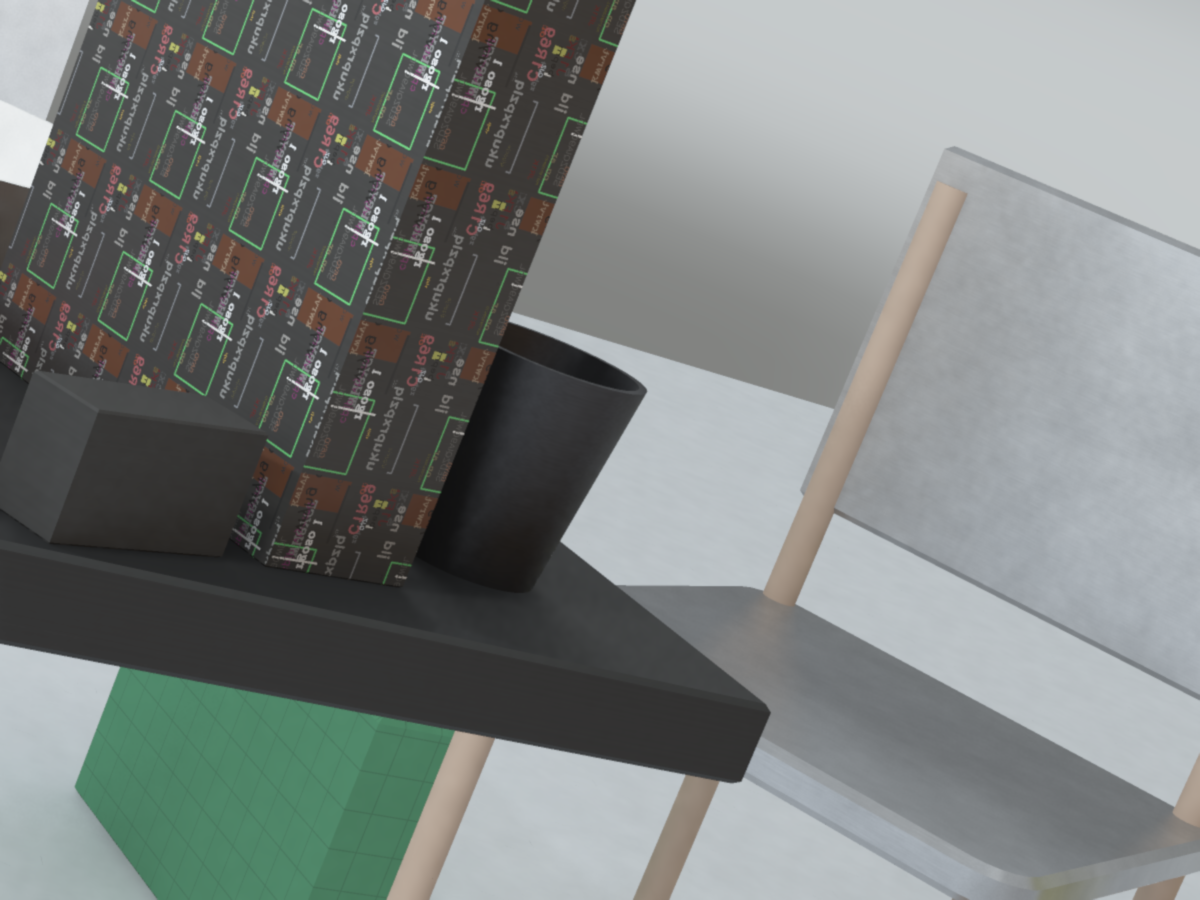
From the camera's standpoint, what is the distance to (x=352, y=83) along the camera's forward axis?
84.8cm

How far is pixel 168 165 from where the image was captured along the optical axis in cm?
90.9

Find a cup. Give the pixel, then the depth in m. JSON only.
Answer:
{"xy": [527, 459], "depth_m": 0.911}

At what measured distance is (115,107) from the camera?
0.936m

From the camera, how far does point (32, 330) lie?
3.119ft

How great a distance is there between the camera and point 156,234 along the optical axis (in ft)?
2.979

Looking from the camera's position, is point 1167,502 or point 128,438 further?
point 1167,502

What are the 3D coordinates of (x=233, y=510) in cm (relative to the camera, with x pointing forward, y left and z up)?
(82.8, 11.0, -1.8)

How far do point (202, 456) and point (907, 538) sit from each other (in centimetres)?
142.3

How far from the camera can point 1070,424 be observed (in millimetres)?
2118

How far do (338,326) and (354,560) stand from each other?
0.255 feet

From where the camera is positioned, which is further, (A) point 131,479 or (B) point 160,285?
(B) point 160,285

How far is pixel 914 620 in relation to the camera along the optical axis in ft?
15.930

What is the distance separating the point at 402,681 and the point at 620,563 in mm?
3523

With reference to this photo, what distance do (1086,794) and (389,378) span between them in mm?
1263

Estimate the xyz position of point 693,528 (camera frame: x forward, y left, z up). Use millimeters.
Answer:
(4871, -165, -139)

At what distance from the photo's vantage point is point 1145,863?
1900 mm

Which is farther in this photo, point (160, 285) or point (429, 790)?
point (429, 790)
